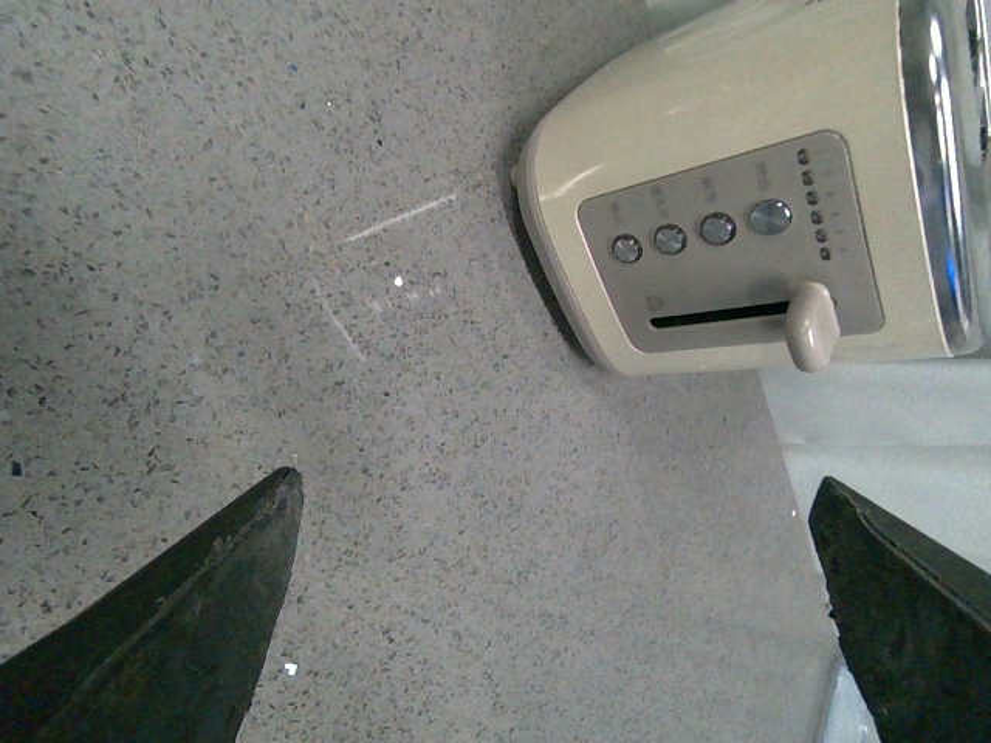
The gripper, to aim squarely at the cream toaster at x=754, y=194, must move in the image up.
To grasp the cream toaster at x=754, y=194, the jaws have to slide right.
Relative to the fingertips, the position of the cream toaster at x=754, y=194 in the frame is higher.
